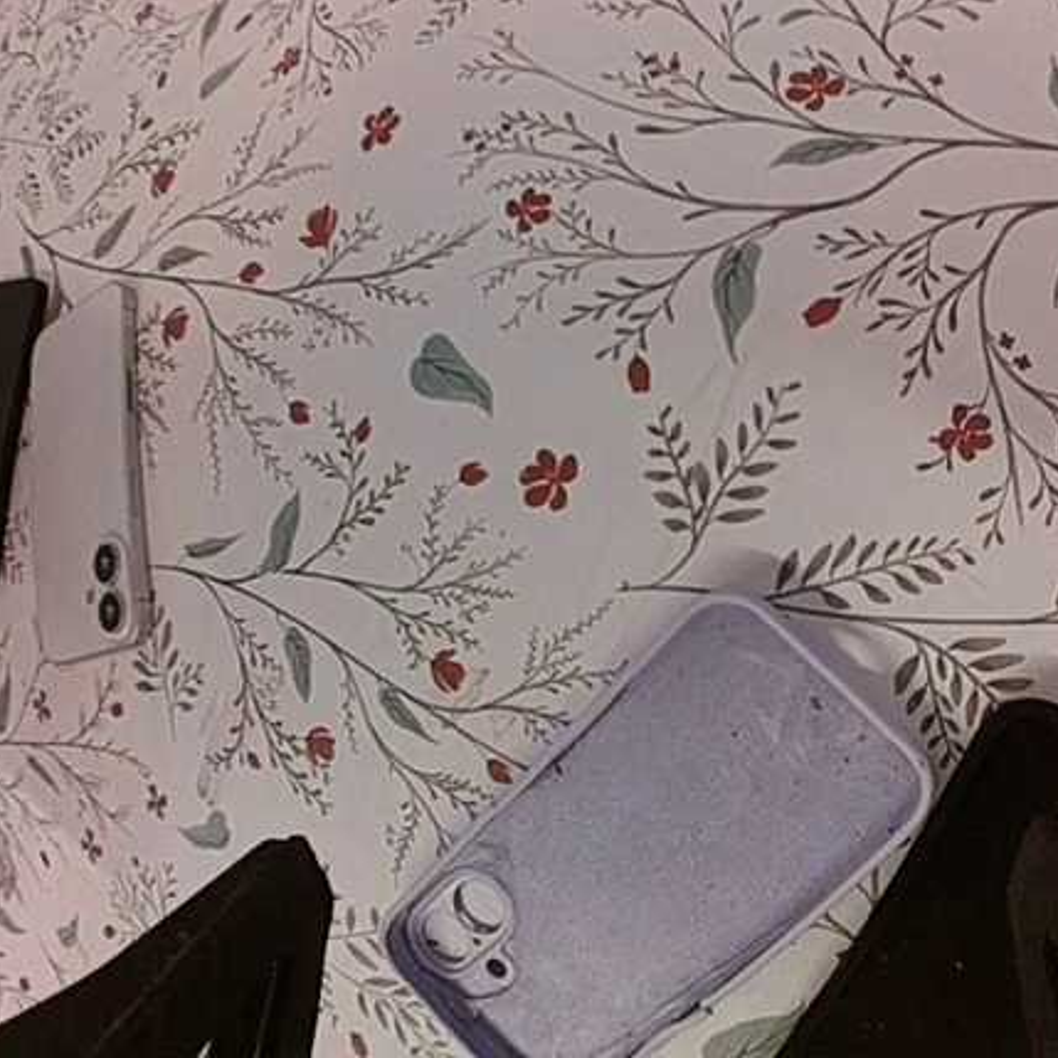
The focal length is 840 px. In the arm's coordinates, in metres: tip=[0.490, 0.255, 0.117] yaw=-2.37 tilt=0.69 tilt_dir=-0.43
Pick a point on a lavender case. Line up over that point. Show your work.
Lavender case: pixel (731, 787)
Going straight down, the gripper lands at: (789, 758)
Offset right in the image ~ -0.015 m
Offset up in the image ~ -0.007 m
Image right, in the arm's axes = (cos(yaw), sin(yaw)) = (cos(-2.37), sin(-2.37)) = (-0.717, -0.697)
Image up, in the arm's axes = (-sin(yaw), cos(yaw)) = (0.697, -0.717)
Move = offset right * image right + offset up * image up = -0.015 * (-0.717, -0.697) + (-0.007) * (0.697, -0.717) = (0.006, 0.015) m
Target = tip + move = (0.490, 0.255) + (0.006, 0.015) = (0.496, 0.270) m
Length of the move = sqrt(0.006**2 + 0.015**2) = 0.016 m
Lined up to begin with (within 0.02 m)? 0.016 < 0.02, so yes
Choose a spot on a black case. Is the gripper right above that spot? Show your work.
Black case: pixel (6, 316)
Going straight down, the gripper lands at: (789, 758)
Offset right in the image ~ -0.348 m
Offset up in the image ~ 0.168 m
Image right, in the arm's axes = (cos(yaw), sin(yaw)) = (cos(-2.37), sin(-2.37)) = (-0.717, -0.697)
Image up, in the arm's axes = (-sin(yaw), cos(yaw)) = (0.697, -0.717)
Move = offset right * image right + offset up * image up = -0.348 * (-0.717, -0.697) + 0.168 * (0.697, -0.717) = (0.367, 0.122) m
Target = tip + move = (0.490, 0.255) + (0.367, 0.122) = (0.857, 0.377) m
Length of the move = sqrt(0.367**2 + 0.122**2) = 0.387 m
Lined up (within 0.02 m)? 0.387 >= 0.02, so no
